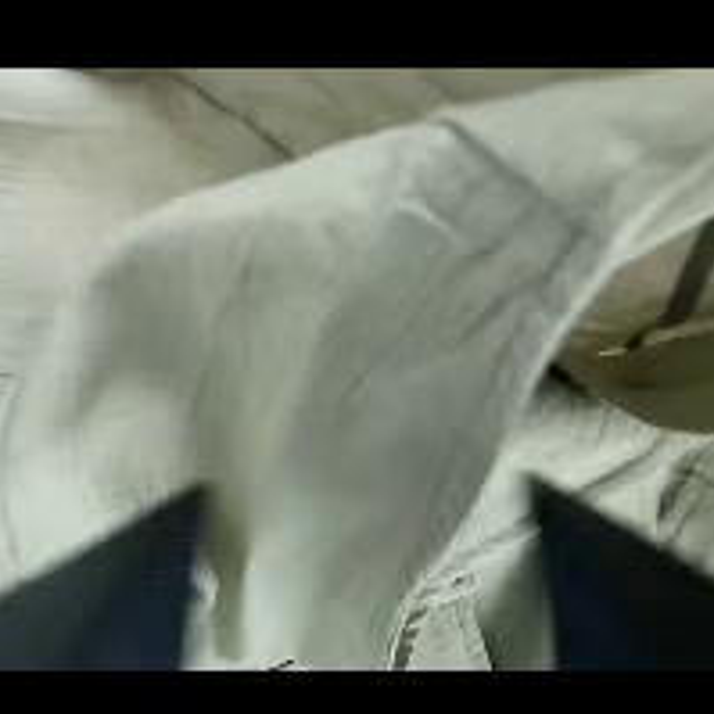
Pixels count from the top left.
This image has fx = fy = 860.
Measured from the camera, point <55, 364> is 23.8 cm away.
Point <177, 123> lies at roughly 25.9 cm from the camera.
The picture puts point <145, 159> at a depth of 25.5 cm.
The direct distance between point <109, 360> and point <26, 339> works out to 2.3 cm.
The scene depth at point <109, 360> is 24.3 cm.
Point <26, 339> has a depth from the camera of 23.6 cm.
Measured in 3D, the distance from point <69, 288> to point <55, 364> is 2.2 cm.
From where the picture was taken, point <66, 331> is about 24.0 cm away.
